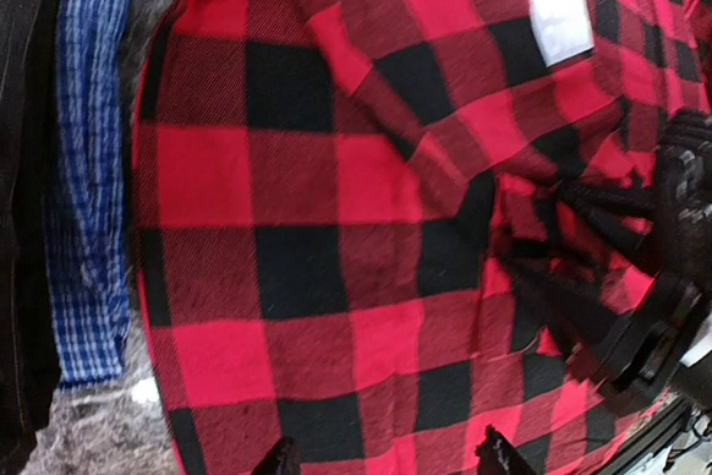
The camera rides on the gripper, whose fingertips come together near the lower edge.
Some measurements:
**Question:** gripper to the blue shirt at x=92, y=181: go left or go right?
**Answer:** left

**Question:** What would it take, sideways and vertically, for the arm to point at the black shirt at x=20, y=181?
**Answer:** 10.4 cm left, 6.4 cm up

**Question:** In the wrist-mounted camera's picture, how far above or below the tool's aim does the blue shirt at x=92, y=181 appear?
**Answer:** 5.4 cm up

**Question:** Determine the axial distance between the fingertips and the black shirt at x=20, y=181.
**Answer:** 2.2 cm

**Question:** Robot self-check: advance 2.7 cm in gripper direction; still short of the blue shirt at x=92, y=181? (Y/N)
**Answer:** Y

